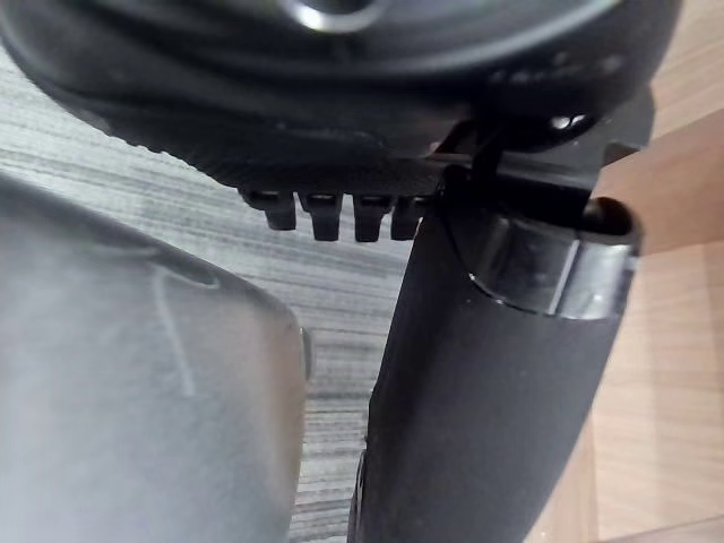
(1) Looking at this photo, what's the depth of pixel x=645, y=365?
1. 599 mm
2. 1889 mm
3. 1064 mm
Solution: 1
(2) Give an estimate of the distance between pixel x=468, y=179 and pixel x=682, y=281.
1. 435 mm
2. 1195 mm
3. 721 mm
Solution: 3
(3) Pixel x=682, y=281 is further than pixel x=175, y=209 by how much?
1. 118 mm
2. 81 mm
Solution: 1
